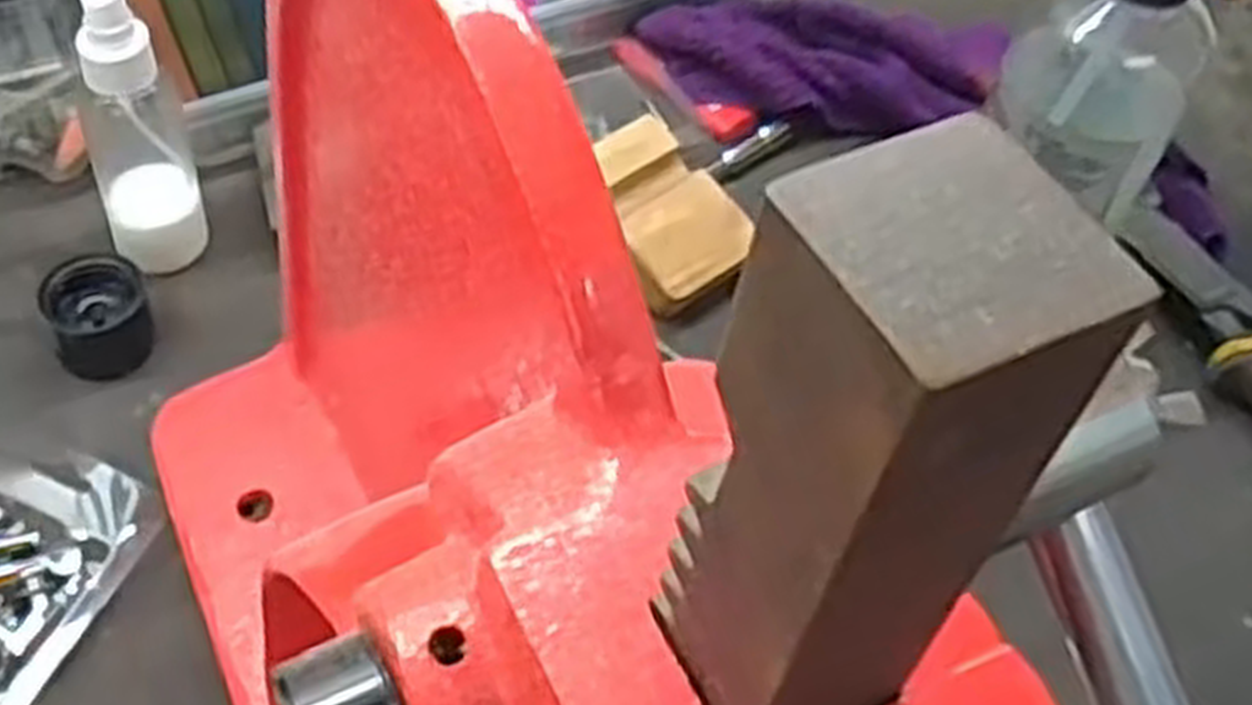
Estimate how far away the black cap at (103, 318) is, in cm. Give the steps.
Endpoints: (96, 255), (96, 381)
Physical size: about 5.1 cm
Size in pixels = 381 - 255 = 126 px
Focal length: about 1310 px
Depth = focal length * physical size / size in pixels = 1310 * 5.1 / 126 = 53.0 cm
